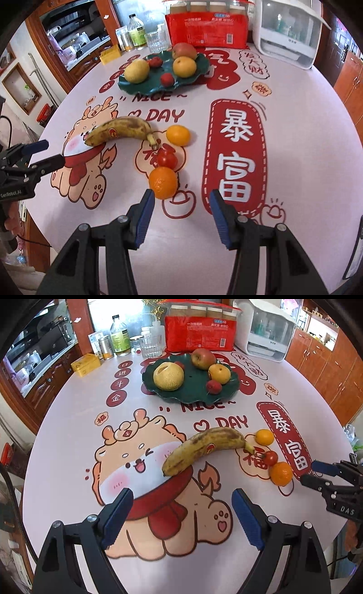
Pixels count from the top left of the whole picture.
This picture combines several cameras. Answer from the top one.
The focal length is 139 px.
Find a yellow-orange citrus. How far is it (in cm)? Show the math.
Pixel: (178, 135)
Edges: (166, 132), (191, 139)
Span in the image = sqrt((191 - 166)**2 + (139 - 132)**2) = 26 px
True span ~ 3.8 cm
Depth = focal length * true span / span in the image = 139 * 3.8 / 26 = 20.3 cm
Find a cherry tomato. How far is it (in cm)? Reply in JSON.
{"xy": [166, 159], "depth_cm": 18.0}
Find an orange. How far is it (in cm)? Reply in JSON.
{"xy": [162, 182], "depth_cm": 15.3}
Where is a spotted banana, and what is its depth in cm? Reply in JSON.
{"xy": [120, 132], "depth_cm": 21.5}
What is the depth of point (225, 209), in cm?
8.9
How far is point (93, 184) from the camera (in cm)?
20.2
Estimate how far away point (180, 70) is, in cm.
25.6
